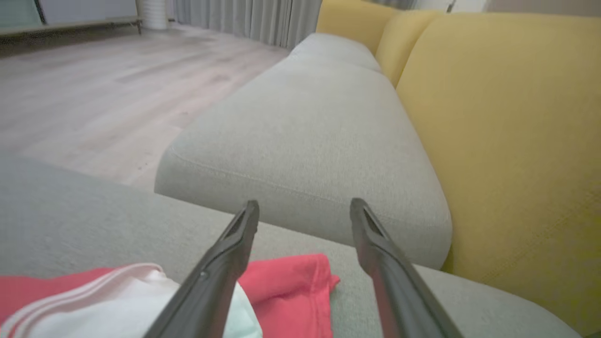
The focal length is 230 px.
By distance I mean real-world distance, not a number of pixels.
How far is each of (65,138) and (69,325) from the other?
1139mm

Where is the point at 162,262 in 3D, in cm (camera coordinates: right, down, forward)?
(-12.0, 6.5, 19.9)

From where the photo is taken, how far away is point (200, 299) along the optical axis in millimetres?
62

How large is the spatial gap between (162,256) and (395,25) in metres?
2.053

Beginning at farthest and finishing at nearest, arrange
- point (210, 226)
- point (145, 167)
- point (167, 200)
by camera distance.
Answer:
point (145, 167), point (167, 200), point (210, 226)

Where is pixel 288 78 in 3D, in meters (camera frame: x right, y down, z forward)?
(-0.040, -0.349, 0.733)

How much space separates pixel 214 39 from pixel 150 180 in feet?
8.657

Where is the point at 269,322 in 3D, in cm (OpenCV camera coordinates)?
(-2.1, 9.3, 15.9)

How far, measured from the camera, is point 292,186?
14.83 inches

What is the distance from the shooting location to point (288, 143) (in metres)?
0.430

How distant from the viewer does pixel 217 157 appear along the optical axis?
38.8 cm

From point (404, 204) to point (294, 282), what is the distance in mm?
276

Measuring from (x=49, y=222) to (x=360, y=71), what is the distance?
3.745ft

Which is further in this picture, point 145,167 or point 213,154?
point 145,167

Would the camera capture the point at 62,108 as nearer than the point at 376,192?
No

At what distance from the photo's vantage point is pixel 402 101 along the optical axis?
3.370ft

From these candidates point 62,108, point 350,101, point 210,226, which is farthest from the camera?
point 62,108

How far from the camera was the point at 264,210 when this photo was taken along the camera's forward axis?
380 millimetres

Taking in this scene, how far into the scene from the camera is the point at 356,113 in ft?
1.976

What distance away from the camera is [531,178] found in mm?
327

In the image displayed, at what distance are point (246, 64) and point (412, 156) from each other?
206.8cm

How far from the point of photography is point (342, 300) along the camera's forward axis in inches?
8.24

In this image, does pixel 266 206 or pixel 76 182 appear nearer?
pixel 76 182
